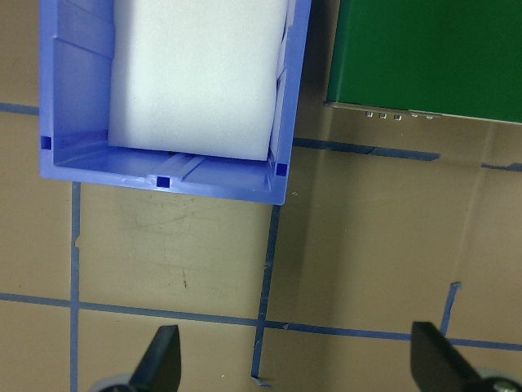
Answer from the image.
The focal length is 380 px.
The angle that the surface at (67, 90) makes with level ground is 89°.
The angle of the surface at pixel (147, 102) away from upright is 88°.
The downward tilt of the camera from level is 76°.
